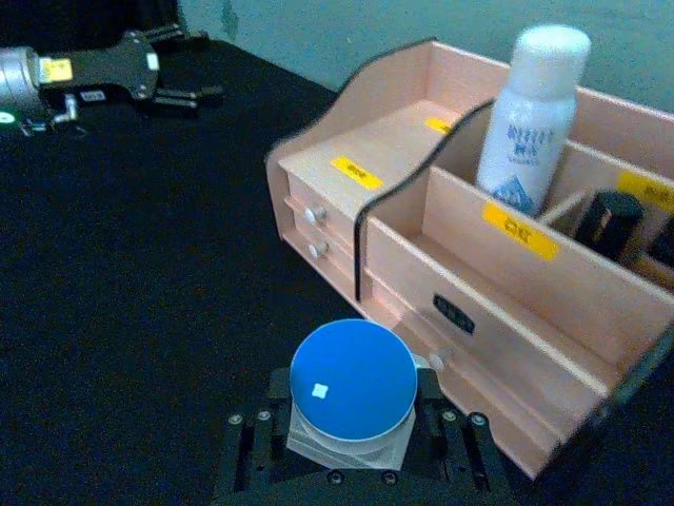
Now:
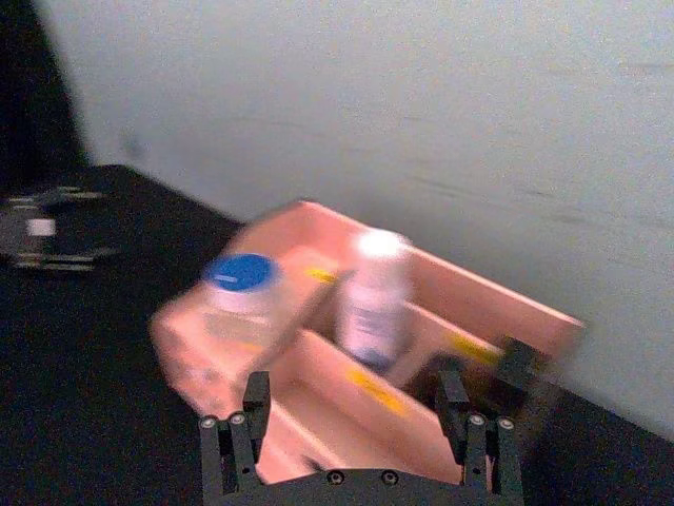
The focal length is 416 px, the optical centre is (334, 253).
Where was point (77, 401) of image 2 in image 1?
[190, 240]
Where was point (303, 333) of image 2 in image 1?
[430, 171]
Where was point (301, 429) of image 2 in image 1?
[430, 260]
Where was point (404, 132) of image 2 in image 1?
out of view
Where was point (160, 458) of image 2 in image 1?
[270, 294]
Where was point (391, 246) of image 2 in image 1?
[569, 39]
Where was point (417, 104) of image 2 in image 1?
out of view
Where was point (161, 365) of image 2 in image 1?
[267, 216]
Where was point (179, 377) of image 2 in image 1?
[291, 225]
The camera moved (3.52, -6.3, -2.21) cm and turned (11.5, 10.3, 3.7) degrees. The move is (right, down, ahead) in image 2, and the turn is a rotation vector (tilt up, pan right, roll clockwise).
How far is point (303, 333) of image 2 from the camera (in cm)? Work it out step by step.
Same point in image 1: (430, 171)
Lens distortion: small
With the camera's turn undone = (430, 171) rotated by (-11.5, -10.3, -3.7) degrees = (350, 253)
Shift in y = 253 - 333 = -80 px
Pixels from centre = 253 - 253 = 0 px
Depth = (focal length · move down - pixels from centre · move ahead) / shift = (416 · (-6.3) - 0 · (-2.21)) / (-80) = (-2620.8 - 0) / (-80) = -2620.8 / (-80) = 32.8 cm
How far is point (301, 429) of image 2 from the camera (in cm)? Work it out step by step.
Same point in image 1: (430, 260)
Lens distortion: small
With the camera's turn undone = (430, 260) rotated by (-11.5, -10.3, -3.7) degrees = (358, 340)
Shift in y = 340 - 429 = -89 px
Pixels from centre = 340 - 253 = 87 px
Depth = (focal length · move down - pixels from centre · move ahead) / shift = (416 · (-6.3) - 87 · (-2.21)) / (-89) = (-2620.8 - (-192.27)) / (-89) = -2428.53 / (-89) = 27.3 cm
